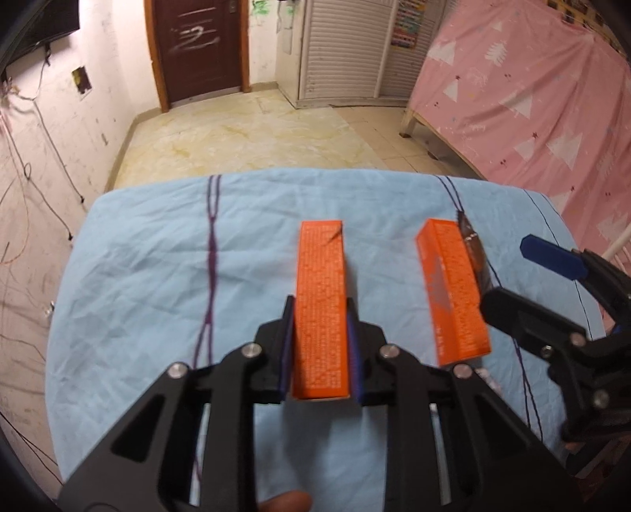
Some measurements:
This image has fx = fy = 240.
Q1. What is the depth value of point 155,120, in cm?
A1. 162.3 centimeters

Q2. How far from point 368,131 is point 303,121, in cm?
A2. 50.4 centimeters

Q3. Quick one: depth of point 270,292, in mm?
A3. 132 millimeters

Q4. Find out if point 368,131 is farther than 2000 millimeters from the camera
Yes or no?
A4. No

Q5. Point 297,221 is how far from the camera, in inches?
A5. 6.3 inches

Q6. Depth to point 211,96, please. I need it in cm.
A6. 185.4 centimeters

